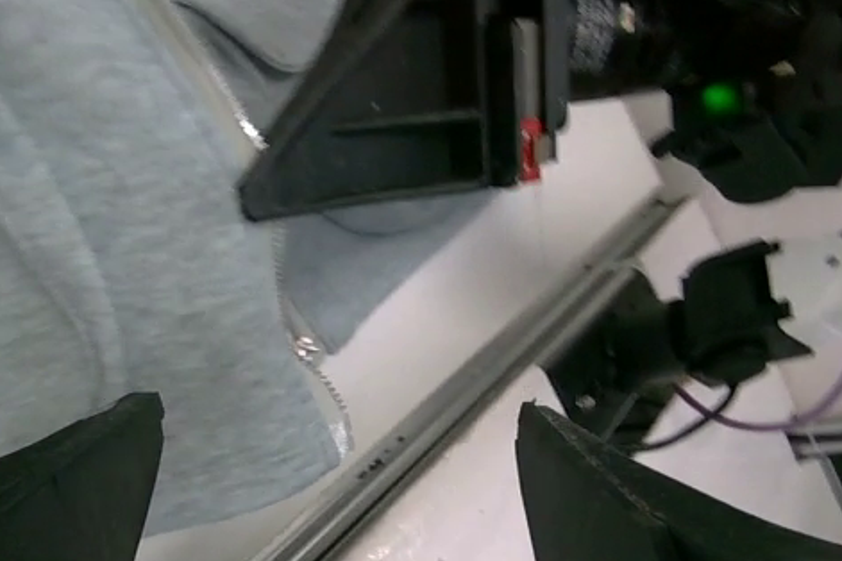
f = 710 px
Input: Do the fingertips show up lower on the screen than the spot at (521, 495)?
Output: no
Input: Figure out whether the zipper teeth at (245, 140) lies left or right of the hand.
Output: left
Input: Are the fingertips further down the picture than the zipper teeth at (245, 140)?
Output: yes
